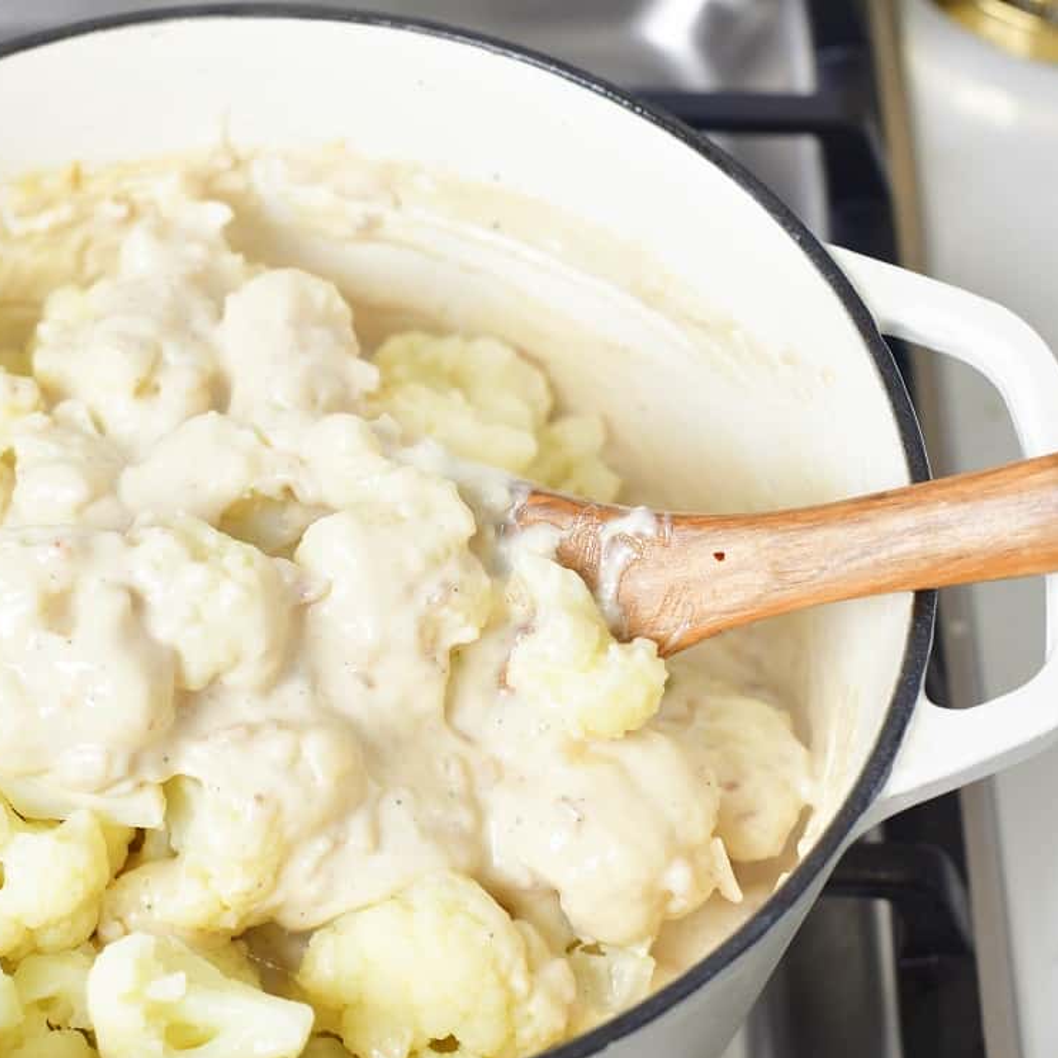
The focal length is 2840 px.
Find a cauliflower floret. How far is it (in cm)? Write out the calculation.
Pixel: (56, 666)
Opposite edges: (2, 532), (124, 823)
Apparent size = sqrt((124 - 2)**2 + (823 - 532)**2) = 316 px
True size ~ 5.3 cm
Distance from the camera = focal length * true size / apparent size = 2840 * 5.3 / 316 = 47.6 cm
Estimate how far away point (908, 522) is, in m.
0.463
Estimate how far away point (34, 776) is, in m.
0.484
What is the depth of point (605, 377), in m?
0.574
